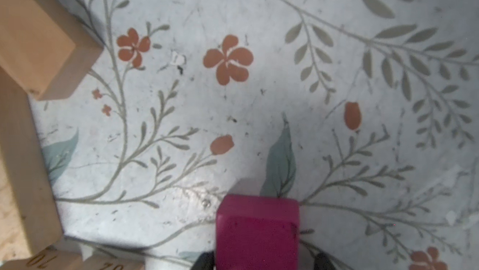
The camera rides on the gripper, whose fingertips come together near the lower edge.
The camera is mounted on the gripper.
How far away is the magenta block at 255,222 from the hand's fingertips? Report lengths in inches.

1.1 inches

